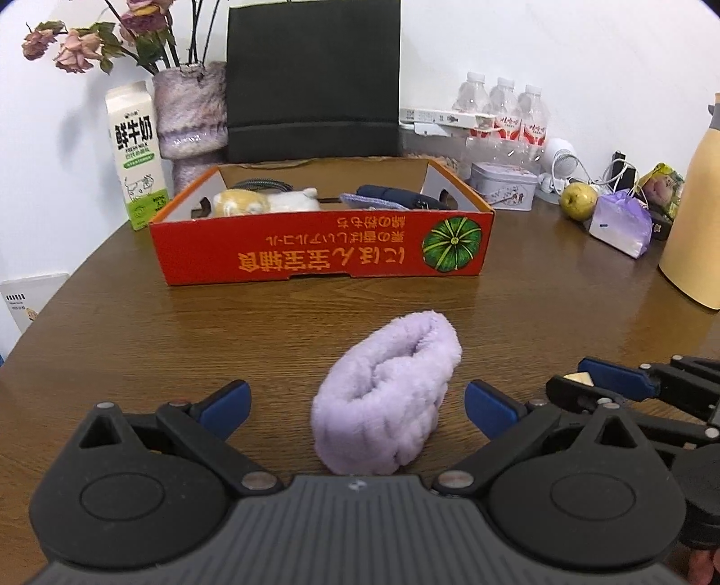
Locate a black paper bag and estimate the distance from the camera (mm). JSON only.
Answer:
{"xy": [312, 81], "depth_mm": 395}

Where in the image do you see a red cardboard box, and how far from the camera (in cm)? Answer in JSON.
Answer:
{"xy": [324, 247], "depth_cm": 29.2}

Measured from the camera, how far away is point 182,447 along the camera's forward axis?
2.82 inches

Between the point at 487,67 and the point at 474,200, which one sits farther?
the point at 487,67

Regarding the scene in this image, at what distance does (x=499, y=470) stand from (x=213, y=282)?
1.005 ft

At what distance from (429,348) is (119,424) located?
14.2cm

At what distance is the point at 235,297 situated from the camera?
292 mm

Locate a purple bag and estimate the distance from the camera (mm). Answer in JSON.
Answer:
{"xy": [621, 222], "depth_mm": 385}

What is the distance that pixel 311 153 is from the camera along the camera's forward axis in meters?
0.453

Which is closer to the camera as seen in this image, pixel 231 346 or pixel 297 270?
pixel 231 346

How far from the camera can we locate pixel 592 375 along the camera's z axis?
168 millimetres

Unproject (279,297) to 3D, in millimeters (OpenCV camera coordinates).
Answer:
(-70, -2, 291)

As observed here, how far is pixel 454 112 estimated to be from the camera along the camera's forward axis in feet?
1.380

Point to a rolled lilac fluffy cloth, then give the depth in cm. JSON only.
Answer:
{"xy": [387, 396], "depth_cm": 14.2}

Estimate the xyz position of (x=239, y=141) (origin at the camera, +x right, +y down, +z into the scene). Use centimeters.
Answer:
(-17.5, -23.4, 43.3)

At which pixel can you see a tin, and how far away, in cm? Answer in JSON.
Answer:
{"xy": [504, 184], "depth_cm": 47.3}

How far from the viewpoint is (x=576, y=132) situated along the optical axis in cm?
53.8

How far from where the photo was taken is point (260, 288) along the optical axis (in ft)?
0.993

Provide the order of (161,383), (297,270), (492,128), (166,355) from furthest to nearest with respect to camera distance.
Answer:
(492,128) > (297,270) > (166,355) > (161,383)

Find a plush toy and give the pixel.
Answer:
(265,202)

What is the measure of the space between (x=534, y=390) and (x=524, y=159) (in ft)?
1.623

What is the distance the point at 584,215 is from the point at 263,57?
1.824 feet

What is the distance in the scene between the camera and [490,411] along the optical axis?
4.41 inches
